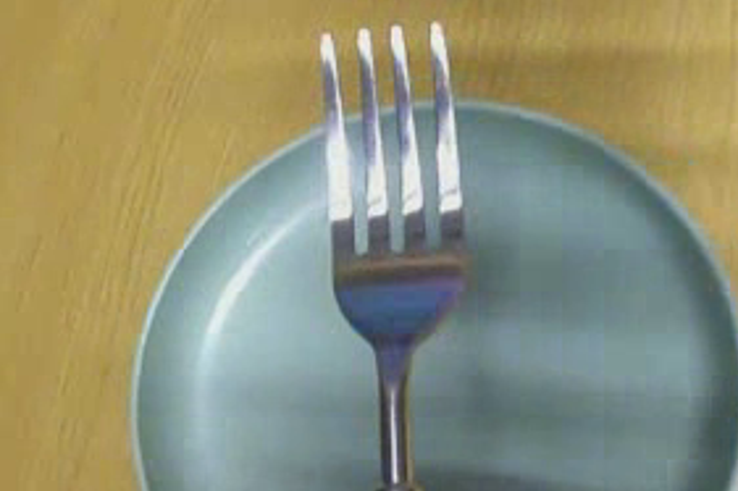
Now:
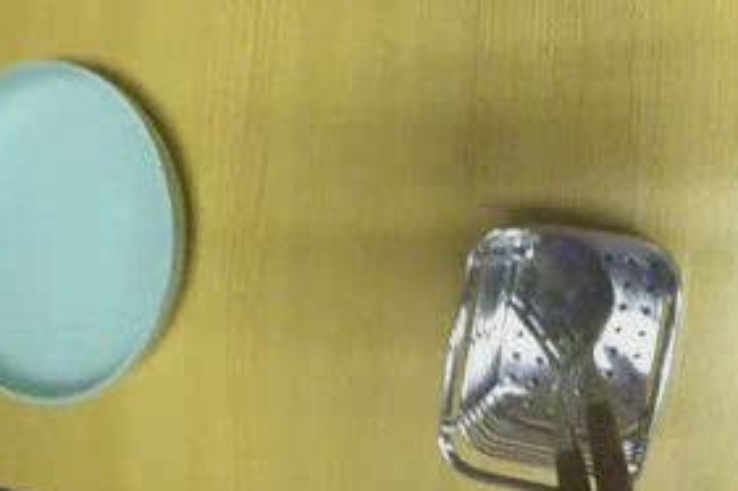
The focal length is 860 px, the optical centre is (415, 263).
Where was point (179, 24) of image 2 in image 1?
[723, 90]
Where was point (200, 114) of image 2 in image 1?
out of view
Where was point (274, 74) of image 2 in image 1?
out of view
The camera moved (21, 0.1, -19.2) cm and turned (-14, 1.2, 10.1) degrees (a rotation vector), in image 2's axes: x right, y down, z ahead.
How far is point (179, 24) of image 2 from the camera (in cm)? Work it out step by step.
In image 1: (723, 90)
Lens distortion: too large to triangulate
Depth by eye ≈ 44.5 cm
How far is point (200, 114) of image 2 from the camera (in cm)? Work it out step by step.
In image 1: out of view, so can't triangulate
Depth by eye ≈ 44.2 cm
